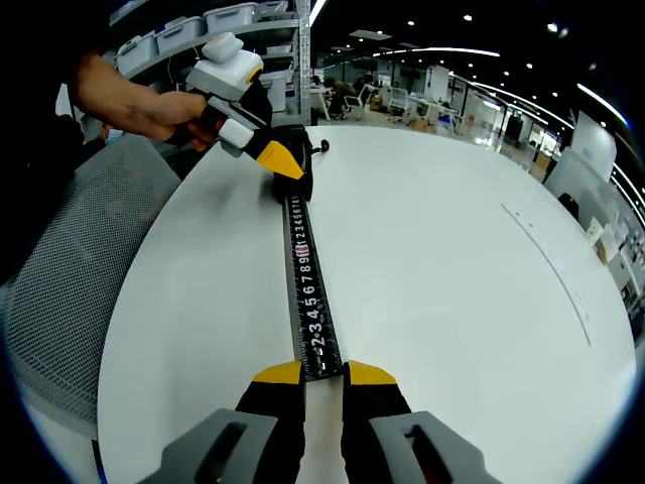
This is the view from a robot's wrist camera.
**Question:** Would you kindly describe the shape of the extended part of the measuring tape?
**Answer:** It is a long, straight, narrow strip.

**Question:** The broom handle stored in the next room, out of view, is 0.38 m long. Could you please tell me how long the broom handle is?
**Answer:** 0.38 m

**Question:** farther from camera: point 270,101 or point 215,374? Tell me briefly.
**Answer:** Probably point 270,101.

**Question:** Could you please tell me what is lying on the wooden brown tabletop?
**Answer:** The tabletop is actually white rather than wooden brown, and a black measuring tape is stretched out on it.

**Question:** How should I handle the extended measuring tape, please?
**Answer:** Hold its end and retract it slowly.

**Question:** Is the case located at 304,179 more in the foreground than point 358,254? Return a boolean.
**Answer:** False

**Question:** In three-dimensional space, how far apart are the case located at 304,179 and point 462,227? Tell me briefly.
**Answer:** Looks like 7.9 in.

